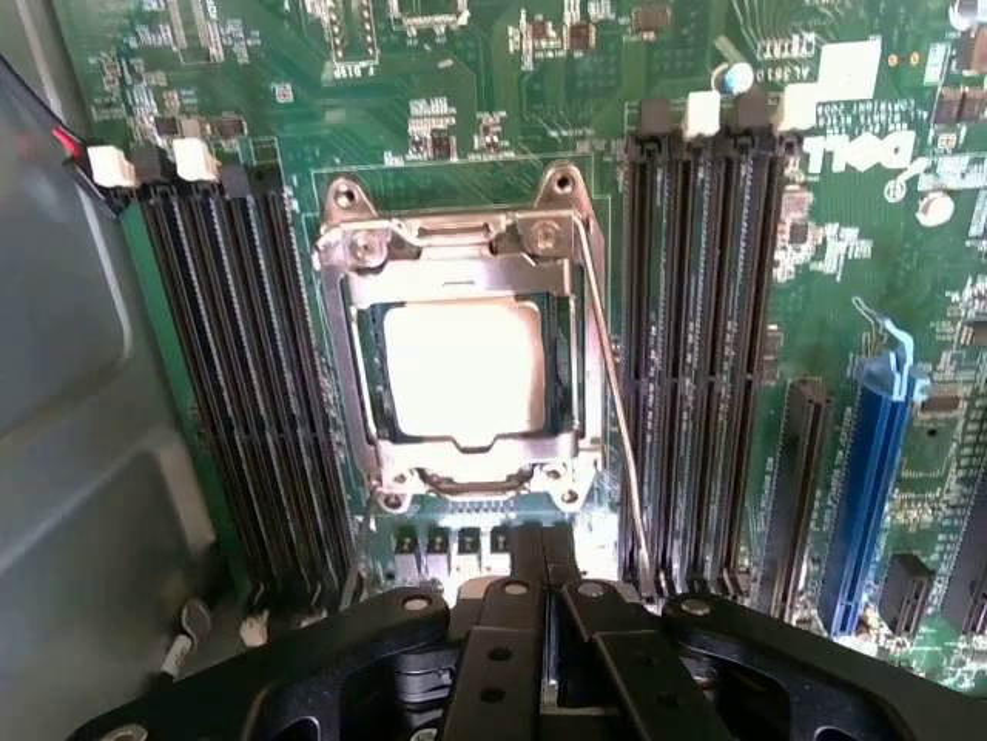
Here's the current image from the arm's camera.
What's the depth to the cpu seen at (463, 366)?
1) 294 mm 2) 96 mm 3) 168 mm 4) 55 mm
3
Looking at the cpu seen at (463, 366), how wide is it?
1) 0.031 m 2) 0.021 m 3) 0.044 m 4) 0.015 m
3
